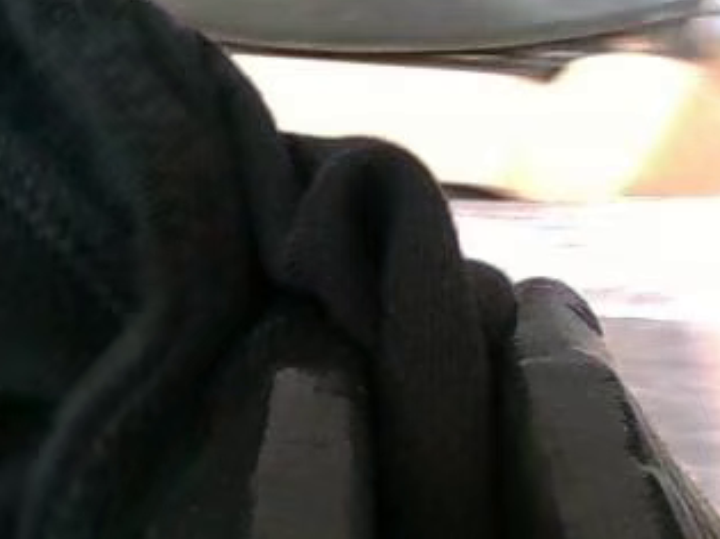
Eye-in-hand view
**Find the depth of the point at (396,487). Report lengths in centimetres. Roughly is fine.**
7 centimetres

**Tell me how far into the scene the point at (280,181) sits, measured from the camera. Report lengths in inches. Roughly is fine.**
3 inches

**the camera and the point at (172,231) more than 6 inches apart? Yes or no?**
No

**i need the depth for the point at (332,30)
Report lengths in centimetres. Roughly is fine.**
48 centimetres

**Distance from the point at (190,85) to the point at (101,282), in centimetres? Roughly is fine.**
2 centimetres

